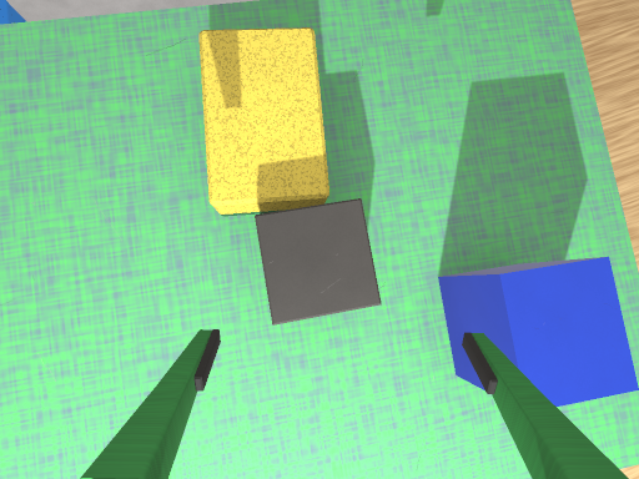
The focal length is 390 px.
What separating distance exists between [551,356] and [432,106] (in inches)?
6.56

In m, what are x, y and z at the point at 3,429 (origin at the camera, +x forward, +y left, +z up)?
(0.216, 0.174, -0.104)

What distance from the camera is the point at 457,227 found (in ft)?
0.830

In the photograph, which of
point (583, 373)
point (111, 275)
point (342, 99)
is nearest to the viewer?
point (583, 373)

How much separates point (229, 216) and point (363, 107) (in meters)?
0.112

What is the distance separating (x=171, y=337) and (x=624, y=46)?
0.366m

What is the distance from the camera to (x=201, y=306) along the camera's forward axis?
0.233 metres

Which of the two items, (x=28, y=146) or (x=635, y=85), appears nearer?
(x=28, y=146)

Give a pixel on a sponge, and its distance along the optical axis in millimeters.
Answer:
[262,120], 212 millimeters

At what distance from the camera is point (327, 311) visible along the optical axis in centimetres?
18.7

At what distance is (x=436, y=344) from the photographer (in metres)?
0.243

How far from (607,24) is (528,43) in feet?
0.213

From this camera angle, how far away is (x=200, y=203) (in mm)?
239

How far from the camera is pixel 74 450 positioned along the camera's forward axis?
21.8 cm

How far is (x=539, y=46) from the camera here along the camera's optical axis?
0.273m

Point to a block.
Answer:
(317, 261)

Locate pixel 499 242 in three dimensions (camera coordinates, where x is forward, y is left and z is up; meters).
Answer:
(0.255, -0.117, -0.002)

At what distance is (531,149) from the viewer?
264 millimetres

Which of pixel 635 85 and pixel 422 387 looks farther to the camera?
pixel 635 85
